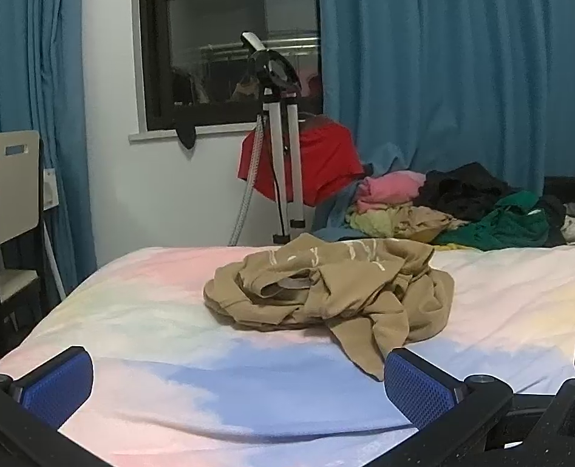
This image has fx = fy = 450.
(1) Compare the depth of the point at column 170, row 172 and the point at column 173, row 367; which is closer to the camera? Format: JSON
Solution: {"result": "point at column 173, row 367"}
(2) Quick one: the point at column 425, row 20 nearer the lens than the point at column 307, row 398? Format: JSON
Solution: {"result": false}
(3) Tell me which of the point at column 174, row 215 and the point at column 362, row 20 is more distant from the lens. Format: JSON
Solution: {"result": "point at column 174, row 215"}
(4) the depth at the point at column 557, row 277? [m] Format: JSON
Solution: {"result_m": 0.68}
(5) For the log: distance between the point at column 557, row 277 and the point at column 307, row 398? [m] Format: JSON
Solution: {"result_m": 0.52}
(6) What's the spatial distance between the point at column 362, row 20 and the point at column 174, row 215? [m] Format: JSON
Solution: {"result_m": 1.11}
